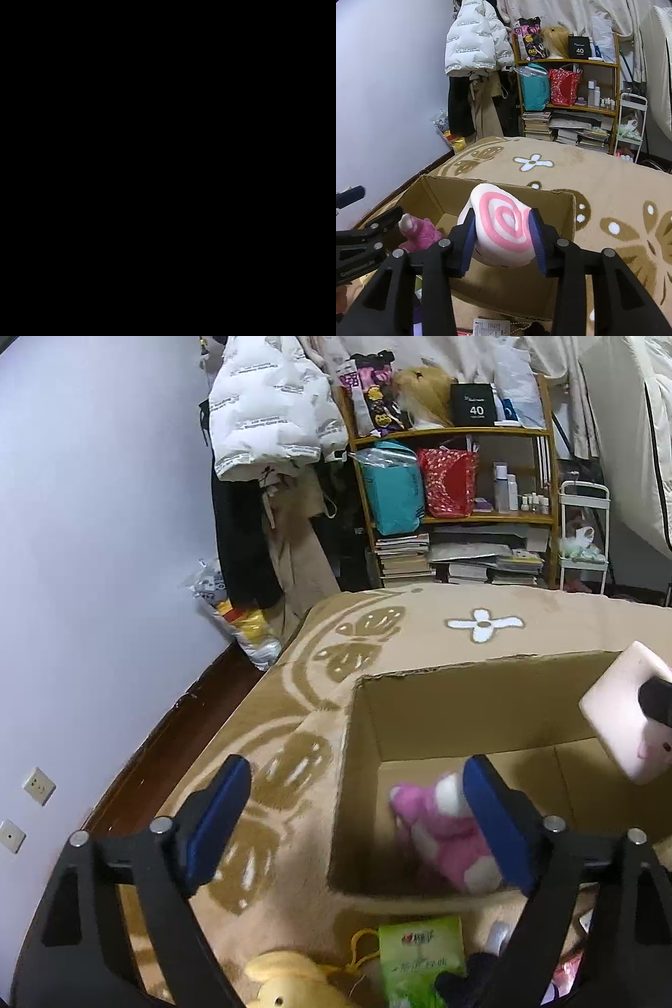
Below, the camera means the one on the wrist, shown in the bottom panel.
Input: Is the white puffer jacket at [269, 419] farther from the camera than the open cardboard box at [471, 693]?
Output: yes
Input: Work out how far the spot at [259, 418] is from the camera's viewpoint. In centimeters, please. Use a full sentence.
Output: Measured from the camera, the spot at [259, 418] is 60.9 centimeters away.
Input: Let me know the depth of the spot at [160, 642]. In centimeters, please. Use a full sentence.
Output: In this image, the depth of the spot at [160, 642] is roughly 98.8 centimeters.
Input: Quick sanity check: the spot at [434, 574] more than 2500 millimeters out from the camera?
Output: no
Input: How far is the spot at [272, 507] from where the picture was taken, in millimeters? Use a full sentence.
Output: The spot at [272, 507] sits 927 millimeters from the camera.
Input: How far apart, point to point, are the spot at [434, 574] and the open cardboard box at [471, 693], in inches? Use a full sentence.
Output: The actual distance between the spot at [434, 574] and the open cardboard box at [471, 693] is close to 38.7 inches.
